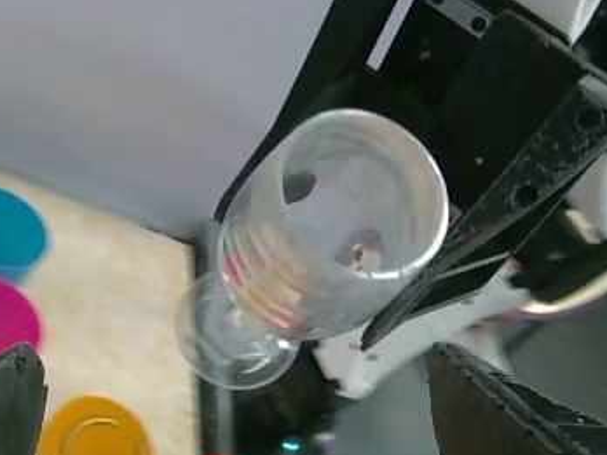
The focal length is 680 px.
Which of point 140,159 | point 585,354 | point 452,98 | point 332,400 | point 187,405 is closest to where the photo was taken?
point 452,98

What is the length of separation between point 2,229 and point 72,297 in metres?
0.189

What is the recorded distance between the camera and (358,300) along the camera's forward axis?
0.710ft

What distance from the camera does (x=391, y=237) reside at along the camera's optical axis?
23.0cm

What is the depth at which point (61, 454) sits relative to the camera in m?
0.245

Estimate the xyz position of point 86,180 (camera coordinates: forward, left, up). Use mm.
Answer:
(874, 284, 62)

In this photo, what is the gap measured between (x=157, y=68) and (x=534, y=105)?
592mm

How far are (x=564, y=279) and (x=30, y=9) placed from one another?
0.582 metres

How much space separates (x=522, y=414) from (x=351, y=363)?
22.15 inches

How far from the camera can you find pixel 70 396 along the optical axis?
0.636m

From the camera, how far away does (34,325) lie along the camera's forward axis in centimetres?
47.5

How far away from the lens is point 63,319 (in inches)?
27.06

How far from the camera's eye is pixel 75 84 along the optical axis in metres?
0.774

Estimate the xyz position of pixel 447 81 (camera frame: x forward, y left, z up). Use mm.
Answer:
(295, -59, 60)

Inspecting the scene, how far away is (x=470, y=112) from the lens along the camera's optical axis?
28.0 centimetres

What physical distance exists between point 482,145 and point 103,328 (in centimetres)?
53.6

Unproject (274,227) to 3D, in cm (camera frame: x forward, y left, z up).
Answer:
(21.2, 0.9, 0.0)

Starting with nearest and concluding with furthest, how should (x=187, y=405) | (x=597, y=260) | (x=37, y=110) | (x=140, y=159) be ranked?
(x=597, y=260) < (x=187, y=405) < (x=37, y=110) < (x=140, y=159)

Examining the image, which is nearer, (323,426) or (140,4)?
(323,426)

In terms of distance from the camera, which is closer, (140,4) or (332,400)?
(332,400)

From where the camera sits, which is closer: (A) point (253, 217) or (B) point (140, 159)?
(A) point (253, 217)

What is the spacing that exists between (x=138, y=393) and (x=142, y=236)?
22.5 centimetres

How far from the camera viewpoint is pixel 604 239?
0.571m
